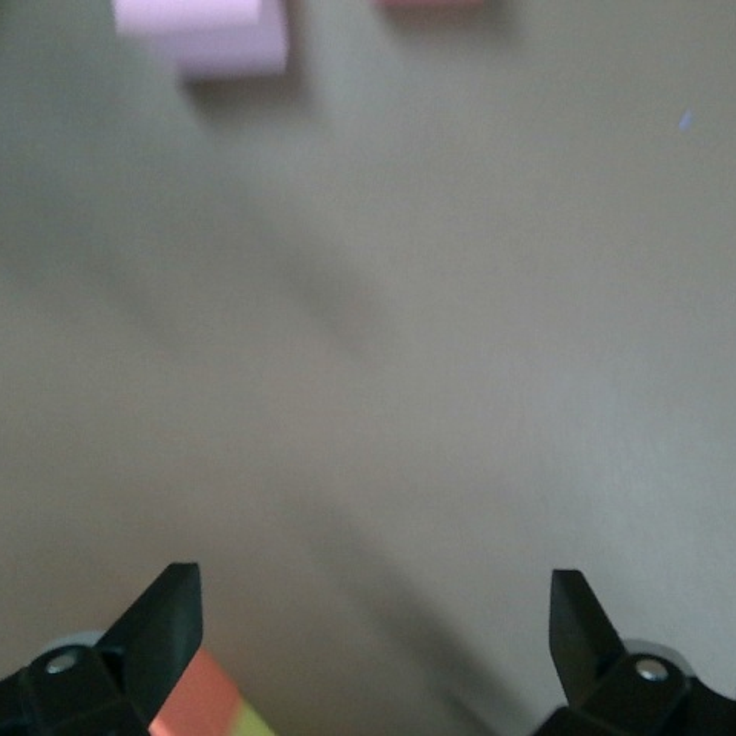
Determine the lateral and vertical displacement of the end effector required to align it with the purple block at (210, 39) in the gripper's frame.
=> It's 7.8 centimetres left and 19.9 centimetres up in the gripper's frame.
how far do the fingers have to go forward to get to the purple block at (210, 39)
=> 11.0 centimetres.
